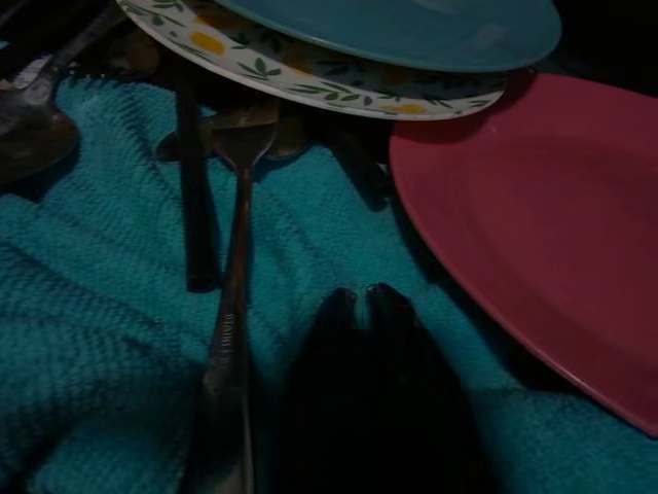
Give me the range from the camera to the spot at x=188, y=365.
Roughly 9 centimeters
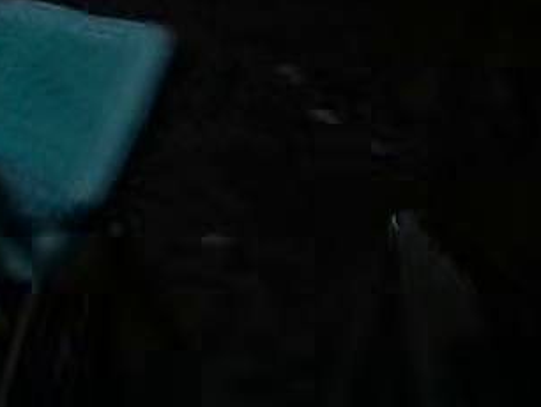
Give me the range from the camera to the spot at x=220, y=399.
Roughly 11 centimeters
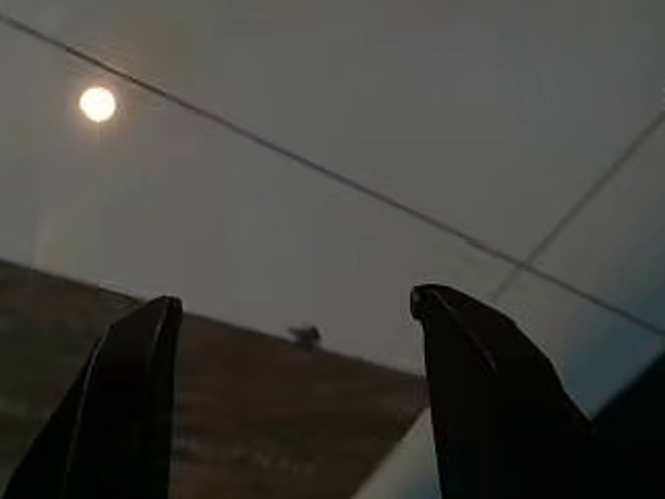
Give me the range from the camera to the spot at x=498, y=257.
Roughly 83 centimeters
